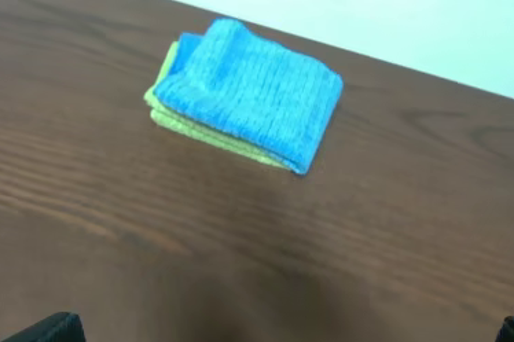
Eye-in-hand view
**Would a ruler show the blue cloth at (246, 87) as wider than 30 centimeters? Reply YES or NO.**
NO.

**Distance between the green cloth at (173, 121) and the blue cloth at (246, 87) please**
7.7 centimeters or so.

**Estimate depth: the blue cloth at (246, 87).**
About 42.5 centimeters from the camera.

